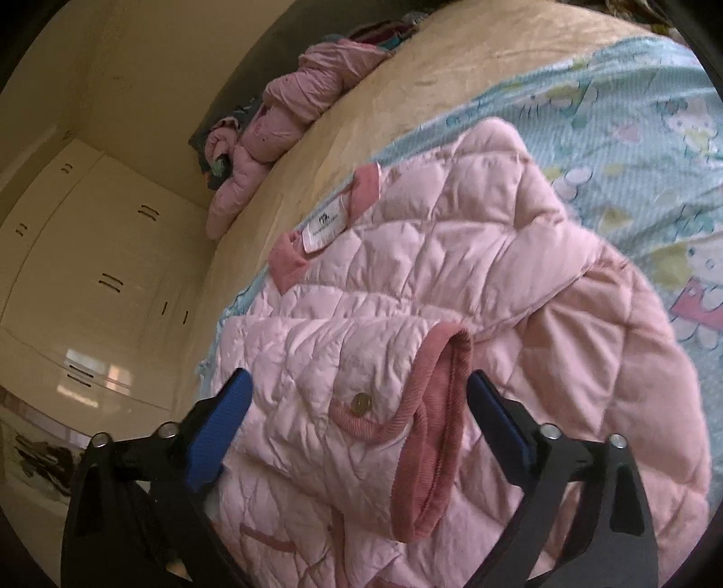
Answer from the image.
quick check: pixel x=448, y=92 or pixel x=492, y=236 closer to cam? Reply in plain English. It's pixel x=492, y=236.
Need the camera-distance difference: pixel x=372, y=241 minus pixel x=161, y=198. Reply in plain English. Estimated -180.2 centimeters.
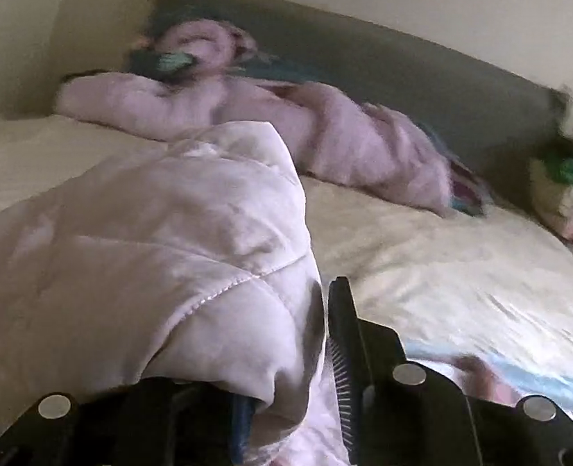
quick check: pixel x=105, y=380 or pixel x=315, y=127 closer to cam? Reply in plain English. It's pixel x=105, y=380.
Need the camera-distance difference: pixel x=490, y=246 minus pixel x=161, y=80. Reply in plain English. Estimated -18.5 centimeters.
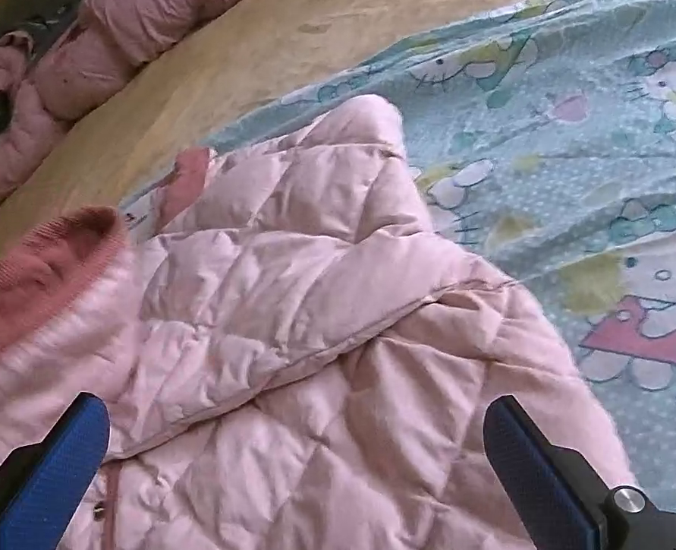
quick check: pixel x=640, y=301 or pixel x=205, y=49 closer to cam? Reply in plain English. It's pixel x=640, y=301.
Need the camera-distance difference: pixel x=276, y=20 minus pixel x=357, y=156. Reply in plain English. Estimated 47.7 centimeters.
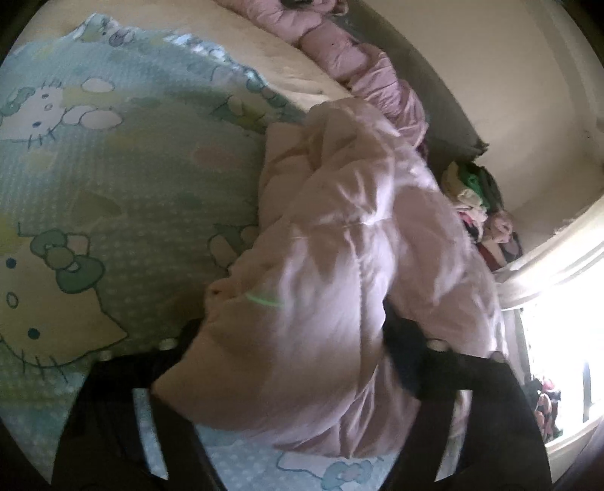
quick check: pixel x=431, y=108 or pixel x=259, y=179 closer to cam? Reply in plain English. It's pixel x=259, y=179.
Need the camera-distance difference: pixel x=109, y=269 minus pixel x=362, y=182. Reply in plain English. Estimated -3.5 centimeters.
